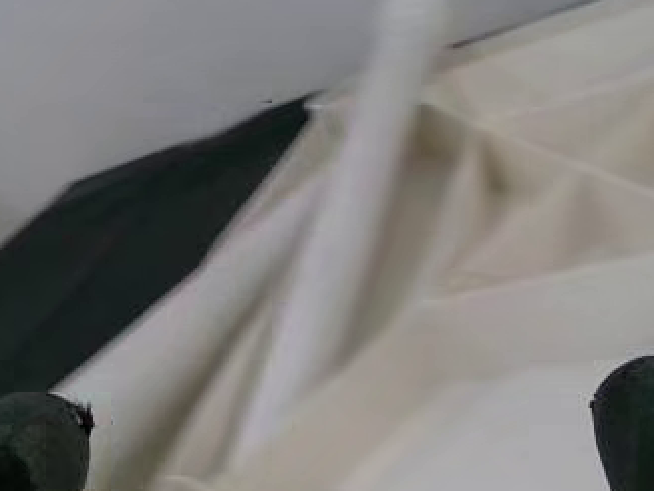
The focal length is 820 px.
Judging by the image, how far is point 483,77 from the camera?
0.486m

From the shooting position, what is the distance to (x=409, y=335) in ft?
0.954

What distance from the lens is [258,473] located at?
26.4 centimetres

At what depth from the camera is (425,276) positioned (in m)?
0.358

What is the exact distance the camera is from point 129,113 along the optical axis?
80.1cm

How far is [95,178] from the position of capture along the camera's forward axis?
2.674ft

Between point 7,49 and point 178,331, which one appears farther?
point 7,49

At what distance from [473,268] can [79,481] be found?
0.253 metres

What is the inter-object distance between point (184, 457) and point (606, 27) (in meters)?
0.333

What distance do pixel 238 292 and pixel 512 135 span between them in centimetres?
17.2

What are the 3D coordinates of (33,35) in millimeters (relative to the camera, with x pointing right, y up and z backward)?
(-281, 200, -786)

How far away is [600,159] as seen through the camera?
370 mm

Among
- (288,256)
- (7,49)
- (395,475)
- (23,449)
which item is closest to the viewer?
(23,449)

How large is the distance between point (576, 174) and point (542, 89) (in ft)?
0.444

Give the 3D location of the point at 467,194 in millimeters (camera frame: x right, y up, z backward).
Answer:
(66, 23, -394)

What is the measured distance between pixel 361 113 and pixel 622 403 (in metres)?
0.350

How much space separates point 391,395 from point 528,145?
0.542 ft

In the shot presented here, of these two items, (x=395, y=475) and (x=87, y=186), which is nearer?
(x=395, y=475)

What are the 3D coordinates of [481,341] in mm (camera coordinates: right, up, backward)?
(52, -33, -280)

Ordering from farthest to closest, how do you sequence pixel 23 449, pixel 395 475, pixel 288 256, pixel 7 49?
pixel 7 49 > pixel 288 256 > pixel 395 475 > pixel 23 449

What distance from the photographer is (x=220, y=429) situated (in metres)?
0.286

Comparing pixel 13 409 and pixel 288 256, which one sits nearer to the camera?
pixel 13 409

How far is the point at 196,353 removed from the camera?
31.8 cm
